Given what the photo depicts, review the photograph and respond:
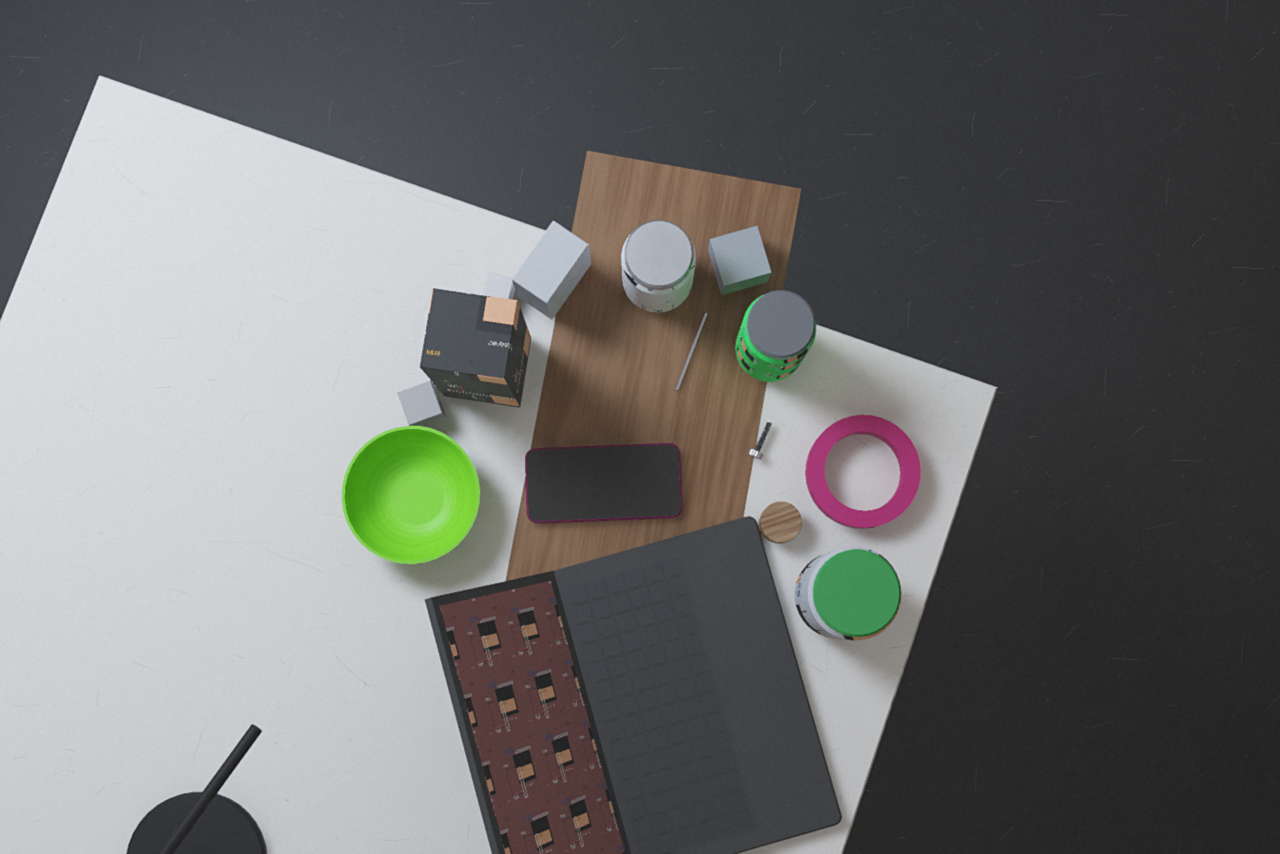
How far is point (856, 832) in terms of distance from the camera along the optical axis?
90.60 inches

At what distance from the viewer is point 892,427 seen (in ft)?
5.252

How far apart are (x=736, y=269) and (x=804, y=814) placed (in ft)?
1.706

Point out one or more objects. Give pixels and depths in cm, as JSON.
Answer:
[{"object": "block", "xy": [421, 404], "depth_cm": 159.3}, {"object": "laptop", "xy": [636, 703], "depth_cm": 158.2}]

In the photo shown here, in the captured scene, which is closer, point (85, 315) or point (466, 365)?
point (466, 365)

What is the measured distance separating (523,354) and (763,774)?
1.499 feet

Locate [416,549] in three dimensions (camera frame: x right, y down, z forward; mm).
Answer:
(-213, 117, 1590)

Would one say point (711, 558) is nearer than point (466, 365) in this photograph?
No

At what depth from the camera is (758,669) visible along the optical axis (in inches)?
62.43

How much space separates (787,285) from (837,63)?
1.107 feet

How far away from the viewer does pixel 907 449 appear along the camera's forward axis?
1598 millimetres

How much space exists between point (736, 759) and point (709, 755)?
26 millimetres

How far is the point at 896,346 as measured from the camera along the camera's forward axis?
7.807 feet

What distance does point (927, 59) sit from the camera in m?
2.428

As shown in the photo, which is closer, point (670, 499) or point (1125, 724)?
point (670, 499)

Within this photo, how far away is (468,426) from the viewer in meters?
1.625

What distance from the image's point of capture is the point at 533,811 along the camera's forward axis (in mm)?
1467

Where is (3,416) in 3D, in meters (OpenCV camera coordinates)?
(-0.621, -0.010, 1.626)
